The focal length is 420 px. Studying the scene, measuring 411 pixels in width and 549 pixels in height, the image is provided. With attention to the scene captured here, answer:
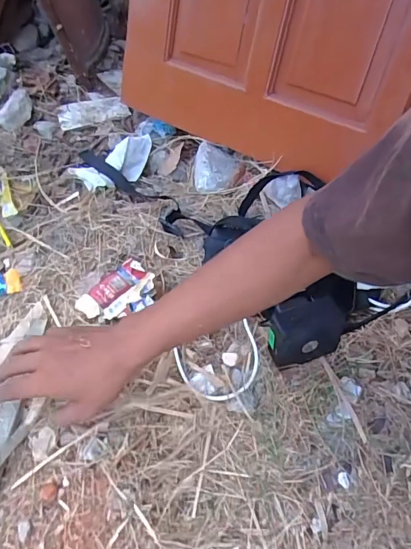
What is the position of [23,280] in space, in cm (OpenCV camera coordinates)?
(-25.2, 0.7, 58.9)

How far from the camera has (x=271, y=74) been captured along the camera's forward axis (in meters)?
0.615

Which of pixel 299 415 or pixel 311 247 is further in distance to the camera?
pixel 299 415

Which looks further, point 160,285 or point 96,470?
point 160,285

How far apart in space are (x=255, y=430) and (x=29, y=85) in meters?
0.864

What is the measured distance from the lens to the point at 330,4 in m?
0.552

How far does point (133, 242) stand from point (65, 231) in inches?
4.26

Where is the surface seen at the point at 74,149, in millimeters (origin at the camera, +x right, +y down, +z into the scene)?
(-259, -248, 819)

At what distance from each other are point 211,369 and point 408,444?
222 millimetres

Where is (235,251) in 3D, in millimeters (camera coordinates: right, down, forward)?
(28, -21, 378)

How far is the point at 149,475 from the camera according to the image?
0.426 m

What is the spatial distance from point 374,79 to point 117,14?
770mm

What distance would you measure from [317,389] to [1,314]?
41.1cm

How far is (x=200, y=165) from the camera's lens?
724mm

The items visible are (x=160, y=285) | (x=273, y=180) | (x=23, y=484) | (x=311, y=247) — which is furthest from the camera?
(x=273, y=180)

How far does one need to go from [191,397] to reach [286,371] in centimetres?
11.5

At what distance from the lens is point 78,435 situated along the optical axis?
0.454 m

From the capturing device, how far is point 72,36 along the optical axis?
917mm

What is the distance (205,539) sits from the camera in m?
0.391

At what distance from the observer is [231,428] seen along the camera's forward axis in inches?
17.89

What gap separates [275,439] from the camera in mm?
445

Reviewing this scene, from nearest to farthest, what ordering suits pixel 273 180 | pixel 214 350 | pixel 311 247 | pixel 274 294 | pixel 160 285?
1. pixel 311 247
2. pixel 274 294
3. pixel 214 350
4. pixel 160 285
5. pixel 273 180
